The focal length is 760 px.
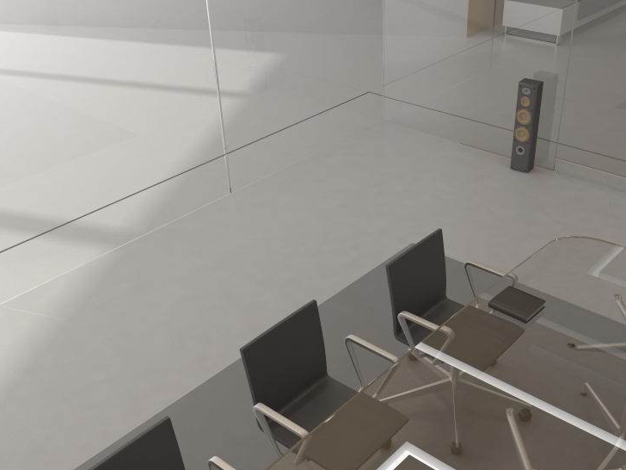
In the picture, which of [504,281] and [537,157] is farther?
[537,157]

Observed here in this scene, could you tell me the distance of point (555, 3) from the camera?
540cm

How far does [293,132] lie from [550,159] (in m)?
2.04

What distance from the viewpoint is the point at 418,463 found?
97.0 inches

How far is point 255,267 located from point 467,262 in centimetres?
168

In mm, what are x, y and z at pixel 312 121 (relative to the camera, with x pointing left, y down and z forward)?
(1, -921, 6265)

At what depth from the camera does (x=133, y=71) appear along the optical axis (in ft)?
16.0

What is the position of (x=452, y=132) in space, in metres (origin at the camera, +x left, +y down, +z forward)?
(-1.19, -0.87, 6.48)

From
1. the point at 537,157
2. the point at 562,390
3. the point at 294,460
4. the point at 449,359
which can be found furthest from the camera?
the point at 537,157

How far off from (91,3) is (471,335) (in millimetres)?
2981

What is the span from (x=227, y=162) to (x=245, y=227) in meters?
0.62

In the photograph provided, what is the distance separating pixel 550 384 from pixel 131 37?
3.34 metres

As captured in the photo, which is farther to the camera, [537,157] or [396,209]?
[537,157]

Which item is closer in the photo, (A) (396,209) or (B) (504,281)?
(B) (504,281)

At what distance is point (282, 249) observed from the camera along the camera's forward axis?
5.09m

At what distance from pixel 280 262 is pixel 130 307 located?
0.98 meters

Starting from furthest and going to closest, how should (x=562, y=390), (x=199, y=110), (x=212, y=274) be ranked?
(x=199, y=110) → (x=212, y=274) → (x=562, y=390)

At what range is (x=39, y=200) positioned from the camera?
15.3 feet

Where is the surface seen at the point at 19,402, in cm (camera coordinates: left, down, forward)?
(149, 85, 391)

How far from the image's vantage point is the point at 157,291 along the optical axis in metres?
4.73

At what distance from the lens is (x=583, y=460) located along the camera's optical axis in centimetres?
244

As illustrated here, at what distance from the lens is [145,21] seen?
482 cm

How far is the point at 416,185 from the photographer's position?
19.1ft
